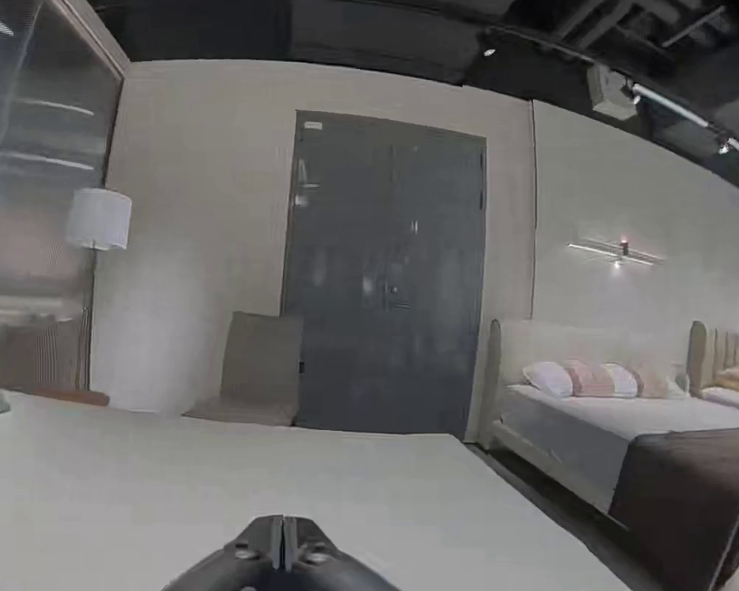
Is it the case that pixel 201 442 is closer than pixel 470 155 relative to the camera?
Yes

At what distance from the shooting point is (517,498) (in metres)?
0.87

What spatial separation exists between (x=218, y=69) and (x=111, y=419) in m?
2.75

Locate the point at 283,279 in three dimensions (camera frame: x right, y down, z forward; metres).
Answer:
(-0.576, -0.112, 2.816)

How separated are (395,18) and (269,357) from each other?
2250mm

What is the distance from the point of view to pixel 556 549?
631 mm

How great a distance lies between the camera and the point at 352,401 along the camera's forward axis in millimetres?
2891

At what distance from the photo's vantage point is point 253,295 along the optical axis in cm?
276.4

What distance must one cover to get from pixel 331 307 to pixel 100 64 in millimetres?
2424

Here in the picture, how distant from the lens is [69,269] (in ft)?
7.18

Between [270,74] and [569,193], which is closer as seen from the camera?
[270,74]

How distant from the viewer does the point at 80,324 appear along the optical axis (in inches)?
92.47

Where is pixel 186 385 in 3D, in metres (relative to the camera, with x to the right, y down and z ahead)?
(-1.231, 0.604, 2.619)

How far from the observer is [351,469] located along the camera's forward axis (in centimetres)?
96.9

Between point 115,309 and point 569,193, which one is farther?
point 569,193

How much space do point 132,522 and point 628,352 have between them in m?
3.56

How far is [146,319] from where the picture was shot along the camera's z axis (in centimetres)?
257.5

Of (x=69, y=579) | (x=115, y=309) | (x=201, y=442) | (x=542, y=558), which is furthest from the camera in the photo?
(x=115, y=309)

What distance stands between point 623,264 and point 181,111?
3.79 m

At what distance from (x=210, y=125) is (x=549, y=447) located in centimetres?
304.0

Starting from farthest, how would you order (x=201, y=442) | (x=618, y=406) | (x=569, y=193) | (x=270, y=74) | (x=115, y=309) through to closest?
(x=569, y=193), (x=270, y=74), (x=115, y=309), (x=618, y=406), (x=201, y=442)

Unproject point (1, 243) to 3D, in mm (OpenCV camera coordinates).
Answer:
(-1757, -311, 1497)

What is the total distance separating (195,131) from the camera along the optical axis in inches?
107.56
